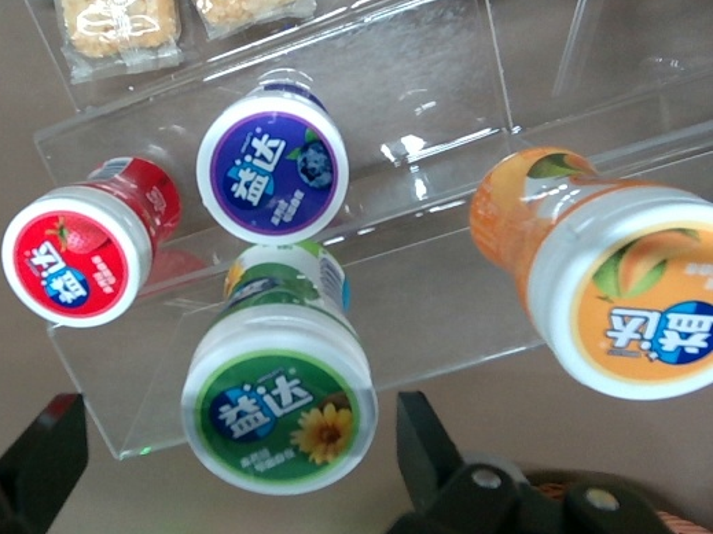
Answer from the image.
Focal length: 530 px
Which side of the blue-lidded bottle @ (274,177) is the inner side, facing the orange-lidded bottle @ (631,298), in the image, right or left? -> Right
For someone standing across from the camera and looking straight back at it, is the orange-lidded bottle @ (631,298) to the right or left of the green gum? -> Left
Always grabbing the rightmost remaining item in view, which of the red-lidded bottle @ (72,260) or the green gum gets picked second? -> The red-lidded bottle
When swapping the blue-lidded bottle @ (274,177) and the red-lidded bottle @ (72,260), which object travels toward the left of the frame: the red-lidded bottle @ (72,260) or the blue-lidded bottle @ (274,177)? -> The blue-lidded bottle
